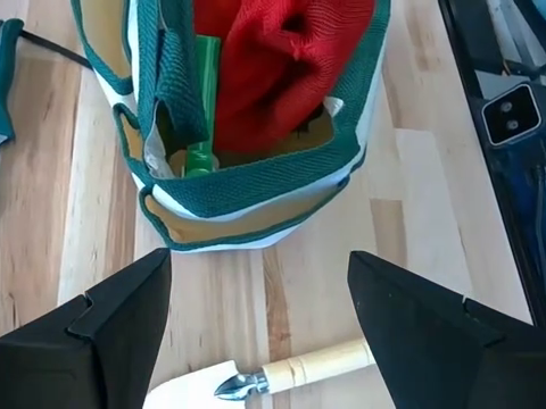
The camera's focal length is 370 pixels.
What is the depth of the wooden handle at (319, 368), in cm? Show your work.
Actual span: about 1.6 cm
Edge pixels: (315, 352), (322, 378)
Apparent span = sqrt((322 - 315)^2 + (378 - 352)^2) = 27 px
Distance = focal length * actual span / apparent span = 370 * 1.6 / 27 = 21.9 cm
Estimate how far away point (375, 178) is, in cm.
31.0
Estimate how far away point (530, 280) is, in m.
0.310
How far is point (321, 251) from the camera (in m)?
0.276
